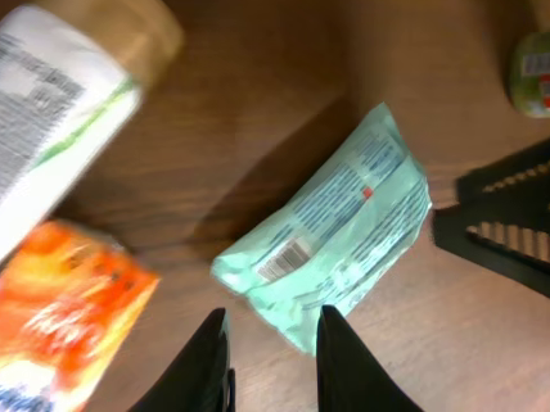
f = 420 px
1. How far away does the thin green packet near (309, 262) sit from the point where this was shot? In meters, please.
Depth: 0.212 meters.
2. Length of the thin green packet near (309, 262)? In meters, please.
It's about 0.122 meters long.
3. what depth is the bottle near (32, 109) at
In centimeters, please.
The bottle near (32, 109) sits about 13.0 centimeters away.
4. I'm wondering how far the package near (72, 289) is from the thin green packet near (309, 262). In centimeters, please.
About 10.8 centimeters, straight-line.
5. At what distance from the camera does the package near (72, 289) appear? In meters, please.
I'd estimate 0.159 meters.
